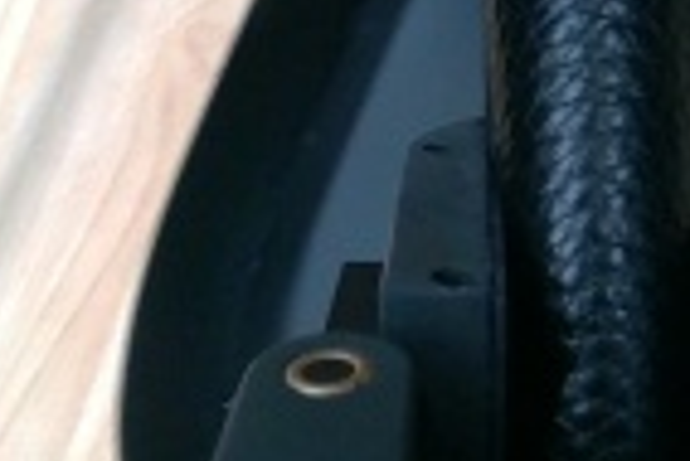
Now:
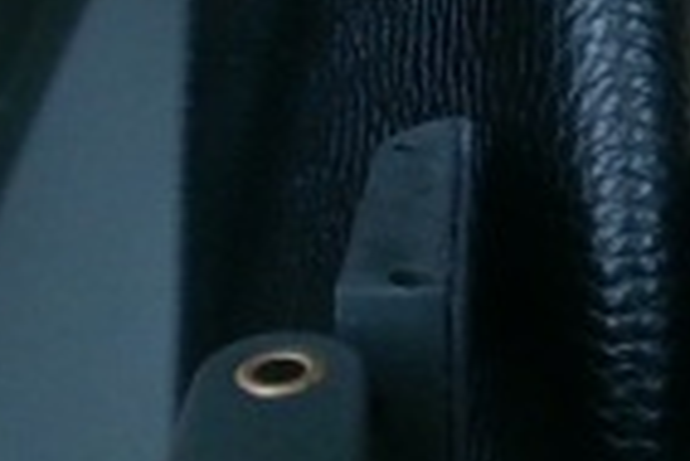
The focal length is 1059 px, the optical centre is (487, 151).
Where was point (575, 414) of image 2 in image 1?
out of view
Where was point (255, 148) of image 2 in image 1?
hidden
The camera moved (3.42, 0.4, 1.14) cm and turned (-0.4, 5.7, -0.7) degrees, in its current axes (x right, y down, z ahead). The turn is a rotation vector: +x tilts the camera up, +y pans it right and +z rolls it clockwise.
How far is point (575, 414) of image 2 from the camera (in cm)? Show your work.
Match in image 1: out of view, so can't triangulate
Estimated depth ≈ 9.6 cm
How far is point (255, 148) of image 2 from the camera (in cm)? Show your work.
Match in image 1: hidden, so can't triangulate
Estimated depth ≈ 16.3 cm
